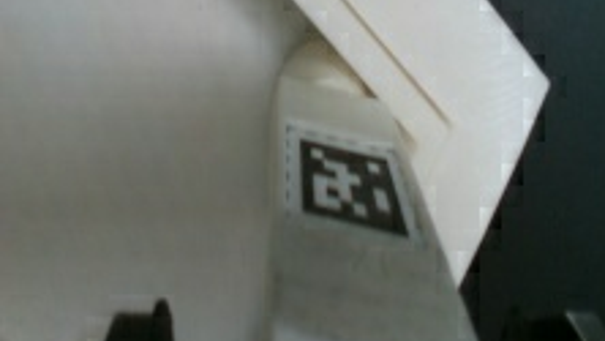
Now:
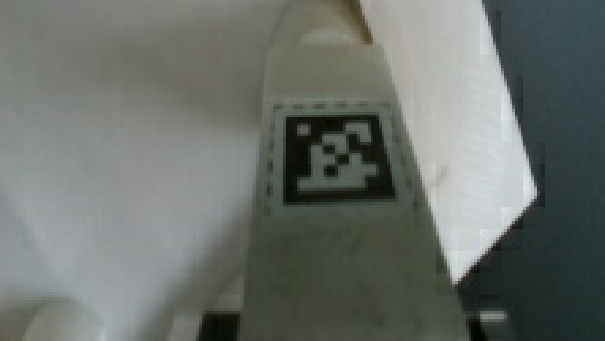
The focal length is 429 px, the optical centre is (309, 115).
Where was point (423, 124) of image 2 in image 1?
[416, 106]
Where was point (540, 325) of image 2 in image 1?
[594, 210]
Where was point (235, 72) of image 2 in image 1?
[243, 167]
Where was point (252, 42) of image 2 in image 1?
[251, 131]
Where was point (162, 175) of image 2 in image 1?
[201, 300]
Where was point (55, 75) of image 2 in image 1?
[93, 273]
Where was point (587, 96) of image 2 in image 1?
out of view
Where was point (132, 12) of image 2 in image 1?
[144, 176]
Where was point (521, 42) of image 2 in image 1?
out of view
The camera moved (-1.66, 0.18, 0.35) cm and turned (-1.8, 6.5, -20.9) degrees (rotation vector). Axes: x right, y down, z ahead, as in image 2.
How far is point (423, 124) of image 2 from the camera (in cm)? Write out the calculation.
In image 1: (416, 106)
Lens distortion: small
Corrected for the turn = (416, 106) rotated by (1.8, -6.5, 20.9) degrees = (365, 122)
Disparity in x = 365 - 423 = -58 px
Pixels from centre = 365 - 309 = 56 px
Depth = (focal length * move right - pixels from centre * move ahead) / disparity = (429 * (-1.66) - 56 * 0.35) / (-58) = (-712.14 - 19.6) / (-58) = -731.74 / (-58) = 12.6 cm
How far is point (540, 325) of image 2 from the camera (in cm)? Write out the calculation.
In image 1: (594, 210)
Lens distortion: small, but non-square pixels can throw off triangulation
Depth by eye ~ 17.3 cm
